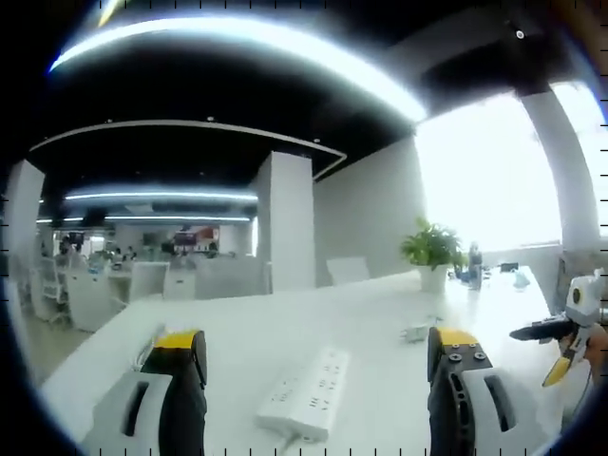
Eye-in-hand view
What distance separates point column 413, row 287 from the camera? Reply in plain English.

It's 946 mm away.

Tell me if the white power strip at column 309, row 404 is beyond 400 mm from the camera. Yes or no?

No.

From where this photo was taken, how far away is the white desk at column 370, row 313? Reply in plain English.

Its depth is about 621 mm.

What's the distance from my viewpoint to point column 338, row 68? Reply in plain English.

It's 1410 mm away.

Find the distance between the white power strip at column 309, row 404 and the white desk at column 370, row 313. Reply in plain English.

Roughly 481 mm in a straight line.

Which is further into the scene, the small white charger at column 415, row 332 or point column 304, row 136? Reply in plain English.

Looks like point column 304, row 136.

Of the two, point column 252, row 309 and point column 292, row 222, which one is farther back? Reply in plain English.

That would be point column 292, row 222.

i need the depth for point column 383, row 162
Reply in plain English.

Depth: 2531 mm.

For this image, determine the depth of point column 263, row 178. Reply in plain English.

It's roughly 3061 mm from the lens.

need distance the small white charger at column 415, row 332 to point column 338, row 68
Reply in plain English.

2109 mm

